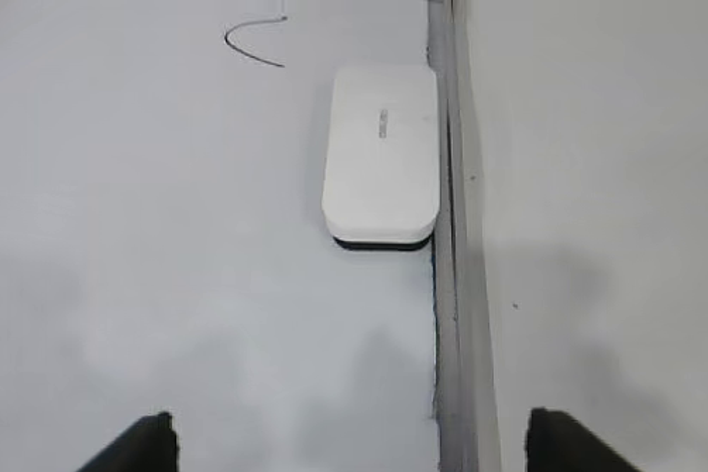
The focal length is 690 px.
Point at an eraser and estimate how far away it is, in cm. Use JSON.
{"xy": [381, 154], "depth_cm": 38.0}
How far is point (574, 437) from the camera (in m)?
0.105
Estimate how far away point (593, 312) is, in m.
0.367
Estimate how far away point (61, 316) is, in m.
0.360
